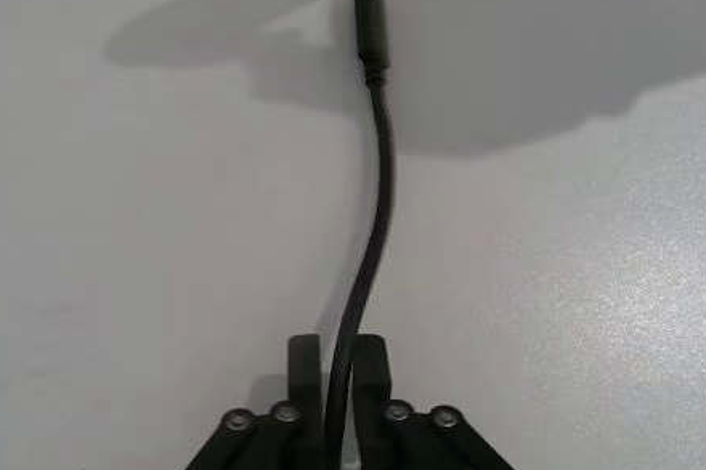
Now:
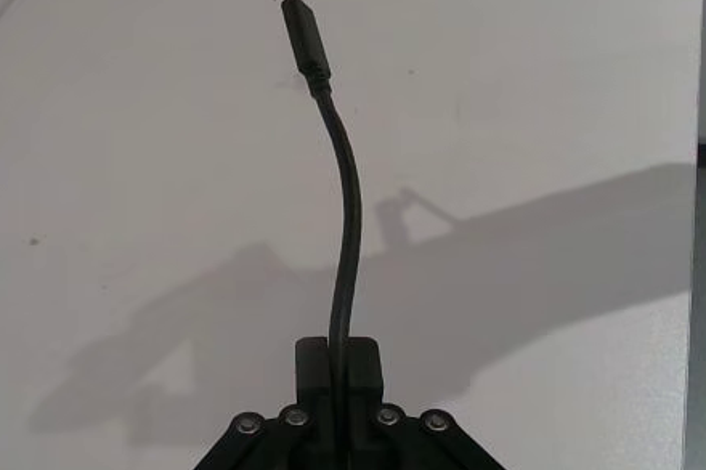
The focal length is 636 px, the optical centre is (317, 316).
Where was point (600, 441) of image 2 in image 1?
[651, 277]
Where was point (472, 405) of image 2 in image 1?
[490, 215]
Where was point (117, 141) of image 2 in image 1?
out of view
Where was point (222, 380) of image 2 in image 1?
[142, 150]
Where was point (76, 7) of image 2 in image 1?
out of view
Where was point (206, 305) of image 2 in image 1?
[121, 42]
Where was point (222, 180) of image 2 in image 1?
out of view
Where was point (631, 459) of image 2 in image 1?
[686, 302]
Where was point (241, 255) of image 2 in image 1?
out of view
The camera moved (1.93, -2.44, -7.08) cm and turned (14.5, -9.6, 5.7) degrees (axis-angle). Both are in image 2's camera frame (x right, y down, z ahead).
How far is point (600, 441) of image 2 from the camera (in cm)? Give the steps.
Same point in image 1: (651, 277)
Lens distortion: small
Corrected for the turn = (651, 277) rotated by (-14.5, 9.6, -5.7) degrees = (808, 401)
Shift in x = 808 - 600 = 208 px
Pixels from centre = 808 - 317 = 491 px
Depth = (focal length · move right - pixels from centre · move ahead) / shift = (636 · 1.93 - 491 · (-7.08)) / 208 = (1227.48 - (-3476.28)) / 208 = 4703.76 / 208 = 22.6 cm
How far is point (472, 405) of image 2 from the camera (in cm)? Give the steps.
Same point in image 1: (490, 215)
Lens distortion: small
Corrected for the turn = (490, 215) rotated by (-14.5, 9.6, -5.7) degrees = (605, 353)
Shift in x = 605 - 472 = 133 px
Pixels from centre = 605 - 317 = 288 px
Depth = (focal length · move right - pixels from centre · move ahead) / shift = (636 · 1.93 - 288 · (-7.08)) / 133 = (1227.48 - (-2039.04)) / 133 = 3266.52 / 133 = 24.6 cm
